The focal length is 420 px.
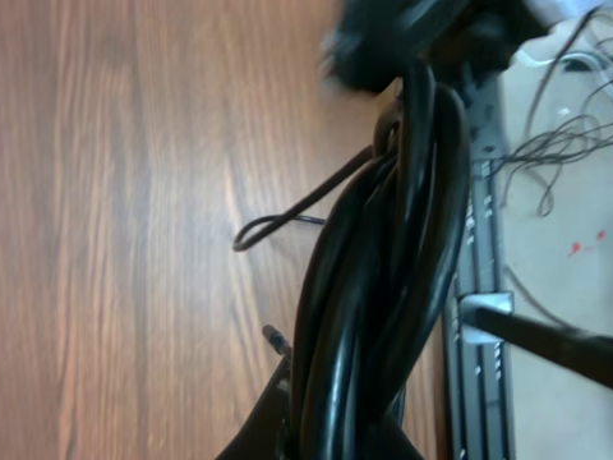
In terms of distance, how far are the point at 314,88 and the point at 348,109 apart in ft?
0.127

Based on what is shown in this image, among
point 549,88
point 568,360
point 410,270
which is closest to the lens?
point 410,270

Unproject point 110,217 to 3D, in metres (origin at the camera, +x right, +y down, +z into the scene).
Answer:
(-0.187, -0.012, 0.408)

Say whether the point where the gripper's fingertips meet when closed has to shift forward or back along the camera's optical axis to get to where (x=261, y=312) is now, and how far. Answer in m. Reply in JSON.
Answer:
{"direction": "forward", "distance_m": 0.309}

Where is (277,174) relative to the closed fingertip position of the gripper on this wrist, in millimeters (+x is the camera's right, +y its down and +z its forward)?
(-32, -88, 315)

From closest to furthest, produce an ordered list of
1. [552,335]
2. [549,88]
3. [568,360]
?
[568,360] → [552,335] → [549,88]

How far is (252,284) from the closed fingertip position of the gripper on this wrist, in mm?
316

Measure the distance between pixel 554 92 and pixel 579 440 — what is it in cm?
107.6

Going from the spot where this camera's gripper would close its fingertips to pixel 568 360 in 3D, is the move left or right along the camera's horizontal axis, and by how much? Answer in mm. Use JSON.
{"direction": "right", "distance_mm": 153}

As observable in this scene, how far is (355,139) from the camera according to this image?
0.411 m

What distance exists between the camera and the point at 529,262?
1.208 metres

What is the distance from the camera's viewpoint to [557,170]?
1.221 m

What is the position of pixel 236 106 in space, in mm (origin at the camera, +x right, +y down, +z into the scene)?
(-68, -121, 413)

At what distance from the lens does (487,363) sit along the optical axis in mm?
389

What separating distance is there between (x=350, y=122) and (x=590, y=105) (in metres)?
1.207

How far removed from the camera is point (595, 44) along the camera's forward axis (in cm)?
123.0

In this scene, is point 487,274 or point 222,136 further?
point 222,136

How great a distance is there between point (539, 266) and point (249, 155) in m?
1.117

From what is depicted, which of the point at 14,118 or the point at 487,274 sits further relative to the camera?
the point at 14,118

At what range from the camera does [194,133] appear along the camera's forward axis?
0.412m

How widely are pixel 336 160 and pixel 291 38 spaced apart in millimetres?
130

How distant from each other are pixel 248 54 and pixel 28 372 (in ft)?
1.209

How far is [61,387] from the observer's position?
1.314 feet

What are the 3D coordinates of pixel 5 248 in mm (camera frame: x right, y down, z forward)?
(-283, 17, 407)

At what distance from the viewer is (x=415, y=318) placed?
64mm

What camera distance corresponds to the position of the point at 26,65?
41.5 centimetres
